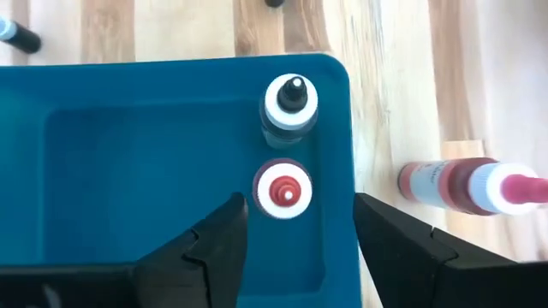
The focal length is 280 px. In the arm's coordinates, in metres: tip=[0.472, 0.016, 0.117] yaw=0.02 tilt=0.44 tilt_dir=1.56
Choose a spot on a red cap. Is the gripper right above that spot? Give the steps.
Red cap: at (284, 190)
Where the gripper would land: (296, 198)
Error right in the image ≈ -0.006 m
Error up in the image ≈ 0.003 m
Image right, in the arm's axes = (cos(yaw), sin(yaw)) = (cos(0.02), sin(0.02)) = (1.000, 0.020)
Image up, in the arm's axes = (-sin(yaw), cos(yaw)) = (-0.020, 1.000)
Move = error right · image right + error up · image up = -0.006 · (1.000, 0.020) + 0.003 · (-0.020, 1.000) = (-0.006, 0.003) m
Goal = tip + move = (0.472, 0.016) + (-0.006, 0.003) = (0.466, 0.019) m
Length of the move = √((-0.006)² + 0.003²) = 0.007 m
Lined up (within 0.02 m)? 0.007 < 0.02, so yes
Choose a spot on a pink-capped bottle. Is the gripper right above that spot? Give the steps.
Pink-capped bottle: at (467, 187)
Where the gripper would land: (296, 198)
Error right in the image ≈ 0.099 m
Error up in the image ≈ 0.004 m
Image right, in the arm's axes = (cos(yaw), sin(yaw)) = (cos(0.02), sin(0.02)) = (1.000, 0.020)
Image up, in the arm's axes = (-sin(yaw), cos(yaw)) = (-0.020, 1.000)
Move = error right · image right + error up · image up = 0.099 · (1.000, 0.020) + 0.004 · (-0.020, 1.000) = (0.099, 0.006) m
Goal = tip + move = (0.472, 0.016) + (0.099, 0.006) = (0.571, 0.022) m
Length of the move = √(0.099² + 0.006²) = 0.099 m
Lined up (within 0.02 m)? 0.099 ≥ 0.02, so no
